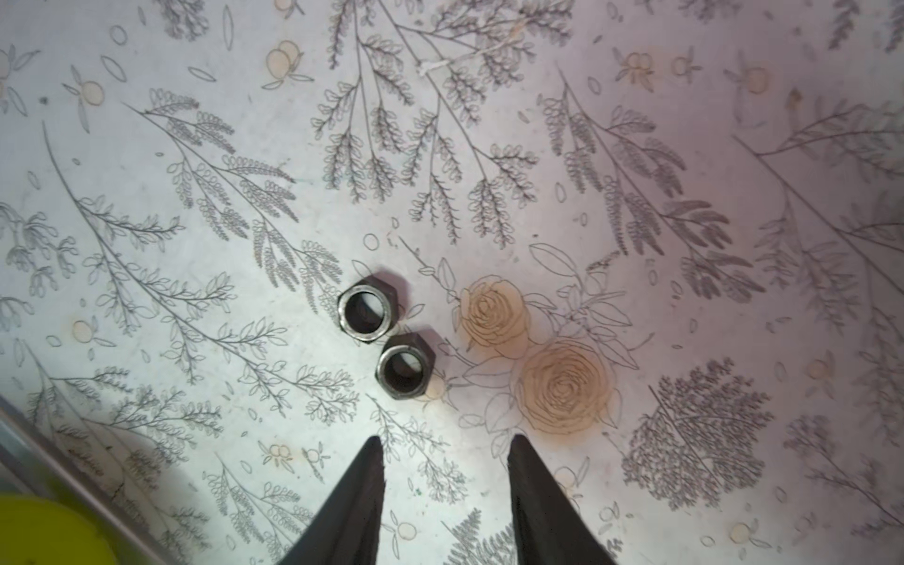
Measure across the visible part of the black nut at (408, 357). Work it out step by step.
True size ≈ 2.4 cm
Endpoints: (394, 398), (416, 334)
Apparent size = √((416 − 394)² + (398 − 334)²) = 68 px
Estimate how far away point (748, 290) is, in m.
0.123
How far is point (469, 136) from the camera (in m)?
0.119
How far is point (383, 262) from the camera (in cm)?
12.6
